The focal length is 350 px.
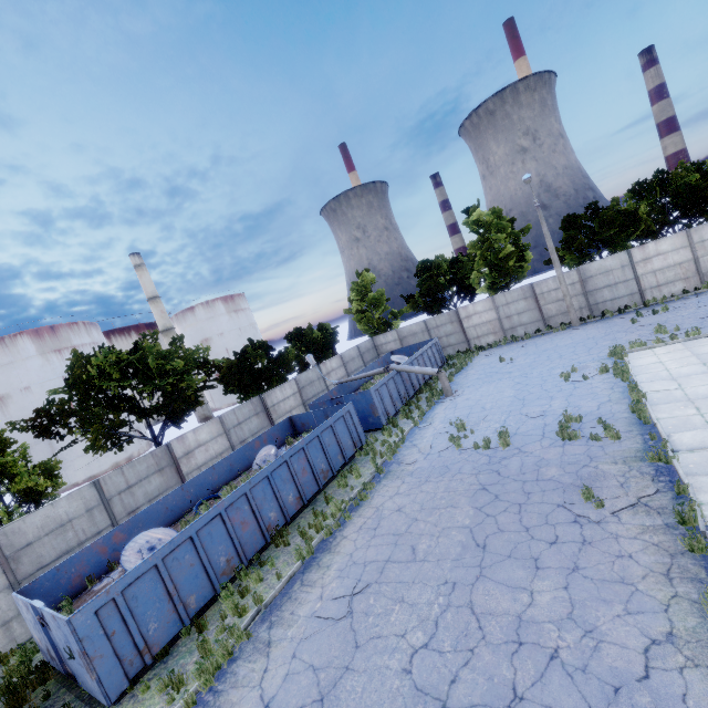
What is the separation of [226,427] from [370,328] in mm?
19594

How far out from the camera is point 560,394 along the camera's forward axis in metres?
14.6

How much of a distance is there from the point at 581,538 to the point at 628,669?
8.66 feet

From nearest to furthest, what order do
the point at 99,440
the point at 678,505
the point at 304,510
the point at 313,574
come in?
the point at 678,505
the point at 313,574
the point at 304,510
the point at 99,440

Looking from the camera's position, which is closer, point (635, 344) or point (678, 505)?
point (678, 505)

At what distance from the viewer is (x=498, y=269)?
27078 millimetres

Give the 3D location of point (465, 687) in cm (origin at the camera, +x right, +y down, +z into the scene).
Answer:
(172, 516, 548)

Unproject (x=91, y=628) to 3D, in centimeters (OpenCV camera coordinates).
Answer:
(-559, 585, 753)

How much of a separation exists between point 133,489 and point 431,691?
1399 centimetres

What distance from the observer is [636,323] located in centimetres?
1989

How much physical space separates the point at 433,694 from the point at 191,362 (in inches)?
776

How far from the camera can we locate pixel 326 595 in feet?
27.8

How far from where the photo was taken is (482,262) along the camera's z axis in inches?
1137

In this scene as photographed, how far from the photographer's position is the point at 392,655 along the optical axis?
643 cm

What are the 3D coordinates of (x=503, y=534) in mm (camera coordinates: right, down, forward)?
(3490, 4211, 8242)

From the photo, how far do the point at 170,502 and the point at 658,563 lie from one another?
14.4 meters

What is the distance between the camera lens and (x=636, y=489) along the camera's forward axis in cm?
805

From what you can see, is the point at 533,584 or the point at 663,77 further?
the point at 663,77

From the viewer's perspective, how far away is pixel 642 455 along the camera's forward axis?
911cm

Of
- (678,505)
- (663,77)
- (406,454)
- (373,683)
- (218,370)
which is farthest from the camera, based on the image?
(663,77)

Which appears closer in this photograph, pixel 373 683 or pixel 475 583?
pixel 373 683

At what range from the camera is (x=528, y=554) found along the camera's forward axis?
7445 mm

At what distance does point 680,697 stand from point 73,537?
16888mm
